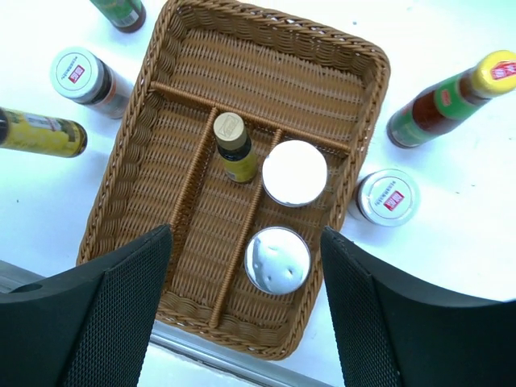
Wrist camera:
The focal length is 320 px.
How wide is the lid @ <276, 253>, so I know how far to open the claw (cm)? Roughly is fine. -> Close to 6 centimetres.
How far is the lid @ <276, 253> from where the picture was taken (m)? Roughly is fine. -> That's 0.28 metres.
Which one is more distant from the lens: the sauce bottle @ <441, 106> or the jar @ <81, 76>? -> The jar sits farther back.
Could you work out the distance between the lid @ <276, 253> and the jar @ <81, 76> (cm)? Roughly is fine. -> About 30 centimetres apart.
